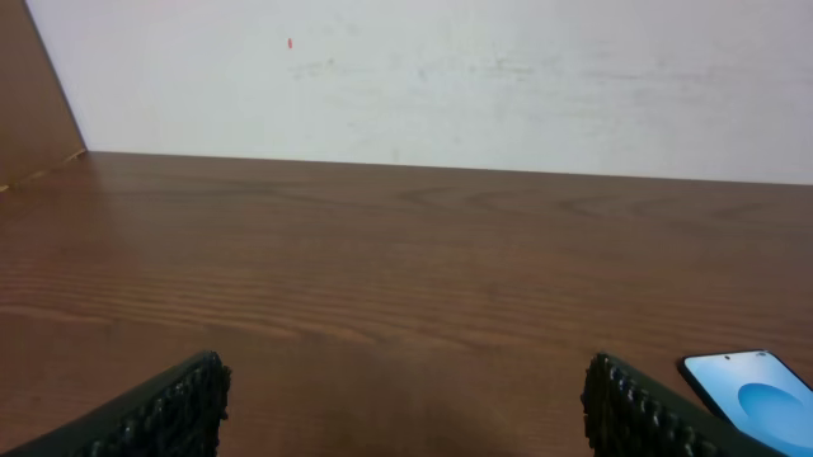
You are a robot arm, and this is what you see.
How far ahead, along the approach direction, is the phone from the gripper fingers?
a: 22 centimetres
b: 13 centimetres
Answer: b: 13 centimetres
Does the end effector have to travel left to line up with the phone?
a: Yes
b: No
Answer: b: No
Measure how far the phone sits above or below the gripper's centerline in the wrist view.
a: 15 centimetres down
b: 15 centimetres up
Answer: a: 15 centimetres down
